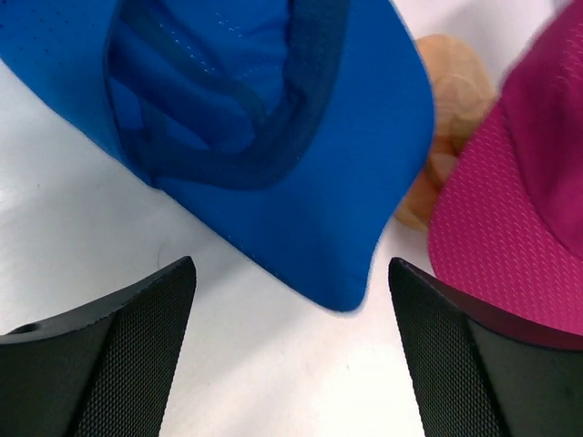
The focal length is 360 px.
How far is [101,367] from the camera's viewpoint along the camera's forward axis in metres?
0.078

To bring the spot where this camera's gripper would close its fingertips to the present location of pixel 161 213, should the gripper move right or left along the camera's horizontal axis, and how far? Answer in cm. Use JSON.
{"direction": "left", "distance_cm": 6.8}

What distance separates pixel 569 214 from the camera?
0.175 metres

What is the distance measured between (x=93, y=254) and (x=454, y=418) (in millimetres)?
161

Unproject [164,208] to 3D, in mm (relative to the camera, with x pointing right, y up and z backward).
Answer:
(-68, 5, -187)

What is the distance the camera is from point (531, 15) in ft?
1.407

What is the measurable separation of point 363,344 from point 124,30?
25.5 cm

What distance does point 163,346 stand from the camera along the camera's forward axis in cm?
11.4

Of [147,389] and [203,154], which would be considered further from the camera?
[203,154]

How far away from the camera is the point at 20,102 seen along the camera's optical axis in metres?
0.151

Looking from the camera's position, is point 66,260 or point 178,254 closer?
point 66,260

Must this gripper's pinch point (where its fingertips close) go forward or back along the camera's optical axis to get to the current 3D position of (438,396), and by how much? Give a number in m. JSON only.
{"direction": "back", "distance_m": 0.051}

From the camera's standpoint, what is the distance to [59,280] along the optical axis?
162mm

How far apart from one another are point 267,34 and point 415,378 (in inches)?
6.76

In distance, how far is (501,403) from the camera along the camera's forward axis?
68 millimetres

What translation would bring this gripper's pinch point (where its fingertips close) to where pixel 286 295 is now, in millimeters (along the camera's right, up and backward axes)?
(-4, -35, -85)

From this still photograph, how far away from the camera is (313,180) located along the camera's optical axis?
20.3 cm

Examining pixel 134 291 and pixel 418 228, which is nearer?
pixel 134 291

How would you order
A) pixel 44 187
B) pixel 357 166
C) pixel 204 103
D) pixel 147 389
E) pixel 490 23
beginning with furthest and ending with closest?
pixel 490 23, pixel 357 166, pixel 204 103, pixel 44 187, pixel 147 389

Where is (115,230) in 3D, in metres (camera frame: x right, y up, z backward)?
(-0.087, -0.007, -0.174)

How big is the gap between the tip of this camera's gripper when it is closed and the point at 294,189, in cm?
6.1

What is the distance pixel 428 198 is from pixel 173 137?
193 mm

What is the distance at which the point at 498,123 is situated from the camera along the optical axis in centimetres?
19.4

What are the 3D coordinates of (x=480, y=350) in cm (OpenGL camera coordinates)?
(4.0, -2.9, -7.6)

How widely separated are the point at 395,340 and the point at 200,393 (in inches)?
6.74

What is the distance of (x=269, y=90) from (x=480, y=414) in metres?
0.170

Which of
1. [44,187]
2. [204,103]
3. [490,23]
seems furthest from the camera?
[490,23]
